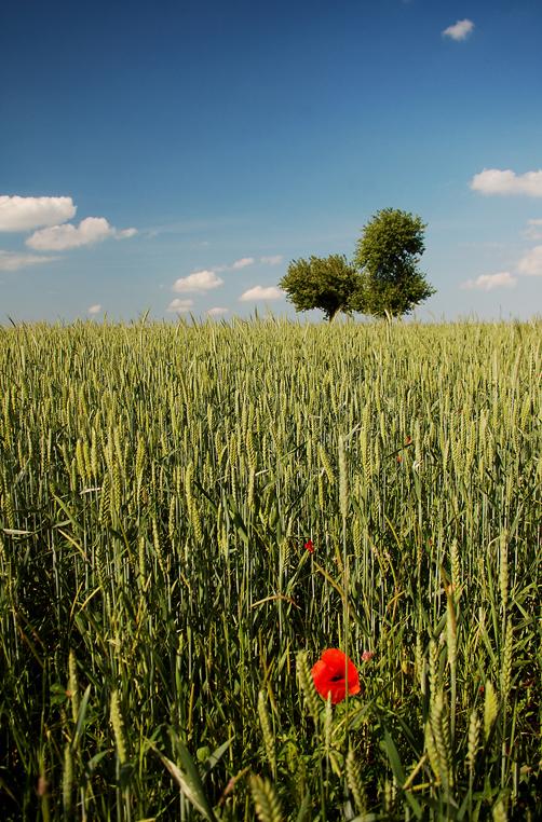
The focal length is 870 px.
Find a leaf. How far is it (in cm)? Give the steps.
Location: (81, 717)
Edge pixels: (72, 750), (89, 685)
Size in pixels = √((89 - 72)² + (750 - 685)²) = 67 px
Actual size ≈ 8.3 cm
Distance = focal length × actual size / size in pixels = 870 × 8.3 / 67 = 107.8 cm
